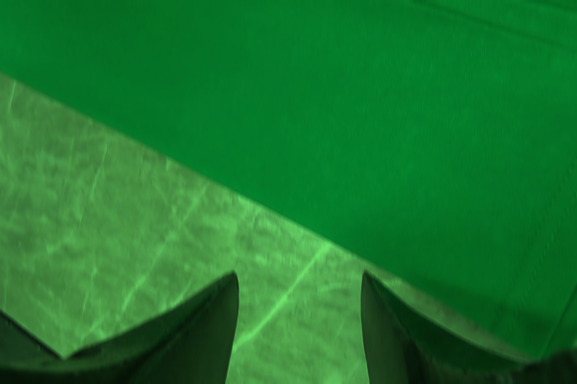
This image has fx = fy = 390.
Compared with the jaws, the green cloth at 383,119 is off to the right.
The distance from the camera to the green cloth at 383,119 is 17.2 cm.
